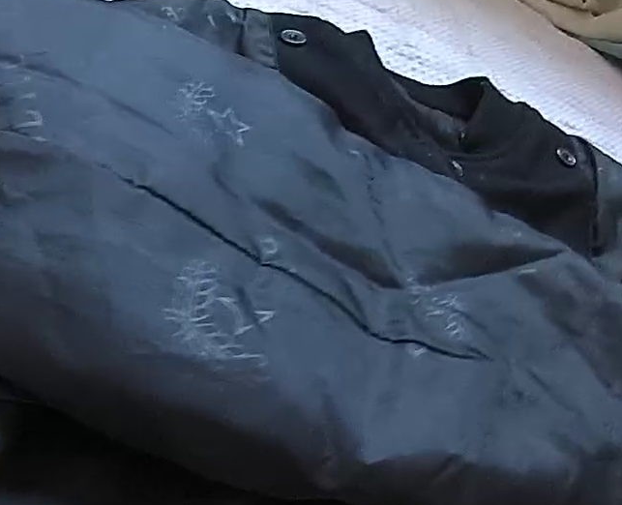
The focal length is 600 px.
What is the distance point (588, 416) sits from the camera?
20.2 centimetres

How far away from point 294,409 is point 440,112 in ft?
0.934

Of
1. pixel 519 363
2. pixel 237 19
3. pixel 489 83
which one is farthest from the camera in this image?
pixel 489 83

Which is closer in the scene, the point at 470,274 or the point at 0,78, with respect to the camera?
the point at 0,78

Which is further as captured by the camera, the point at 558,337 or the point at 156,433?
the point at 558,337

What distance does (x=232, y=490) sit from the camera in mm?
148

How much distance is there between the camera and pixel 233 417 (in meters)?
0.135

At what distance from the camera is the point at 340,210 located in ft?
0.696

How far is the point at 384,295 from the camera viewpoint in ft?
0.652

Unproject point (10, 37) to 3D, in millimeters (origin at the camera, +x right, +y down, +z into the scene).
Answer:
(-98, -81, 182)

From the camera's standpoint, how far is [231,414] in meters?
0.135

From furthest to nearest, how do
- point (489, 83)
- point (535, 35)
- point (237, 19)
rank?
point (535, 35) → point (489, 83) → point (237, 19)

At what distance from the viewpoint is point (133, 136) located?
178 mm

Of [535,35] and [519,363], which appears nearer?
[519,363]

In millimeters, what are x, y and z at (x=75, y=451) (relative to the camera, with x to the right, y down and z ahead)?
(-58, 50, 134)

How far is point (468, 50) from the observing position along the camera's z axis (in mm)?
506

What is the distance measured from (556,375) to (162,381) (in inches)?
5.95

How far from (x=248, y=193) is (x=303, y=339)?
0.184 feet

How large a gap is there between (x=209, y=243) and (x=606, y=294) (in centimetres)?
18.7

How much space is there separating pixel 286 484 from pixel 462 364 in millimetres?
77

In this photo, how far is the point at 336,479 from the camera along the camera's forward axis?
14.2 cm

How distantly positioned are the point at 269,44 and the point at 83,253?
206mm

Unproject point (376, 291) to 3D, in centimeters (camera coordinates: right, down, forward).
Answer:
(2.2, 1.2, 19.9)
